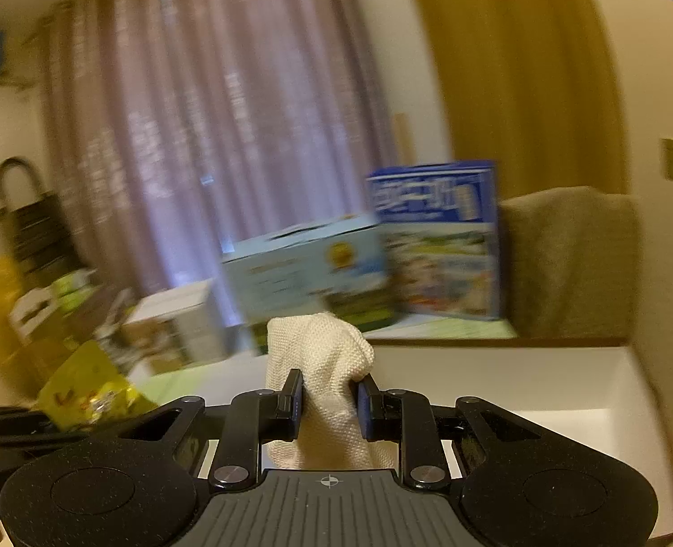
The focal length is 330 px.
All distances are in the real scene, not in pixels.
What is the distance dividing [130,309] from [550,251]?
136.9 centimetres

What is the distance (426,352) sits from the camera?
1.262 feet

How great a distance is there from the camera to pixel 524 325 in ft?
2.13

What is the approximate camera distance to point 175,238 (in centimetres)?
157.1

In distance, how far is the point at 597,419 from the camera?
308 mm

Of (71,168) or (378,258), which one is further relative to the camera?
(71,168)

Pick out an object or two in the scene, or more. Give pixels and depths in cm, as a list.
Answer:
- open box (531, 378): 34.1 cm
- white cloth (322, 359): 13.0 cm

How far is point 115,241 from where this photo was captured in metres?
1.57

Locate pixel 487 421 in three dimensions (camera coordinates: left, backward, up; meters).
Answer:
(-0.041, -0.078, -0.039)

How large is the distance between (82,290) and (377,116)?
4.943 ft

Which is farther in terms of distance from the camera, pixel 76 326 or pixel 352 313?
pixel 76 326

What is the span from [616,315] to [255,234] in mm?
1473

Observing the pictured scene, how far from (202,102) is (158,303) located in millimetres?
1120

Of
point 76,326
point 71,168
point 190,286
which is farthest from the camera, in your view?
point 71,168

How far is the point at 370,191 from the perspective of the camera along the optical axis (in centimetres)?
60.5

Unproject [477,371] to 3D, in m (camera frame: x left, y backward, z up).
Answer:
(-0.170, -0.369, -0.116)

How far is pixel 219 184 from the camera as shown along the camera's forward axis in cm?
146.5

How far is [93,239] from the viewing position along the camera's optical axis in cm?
157.9
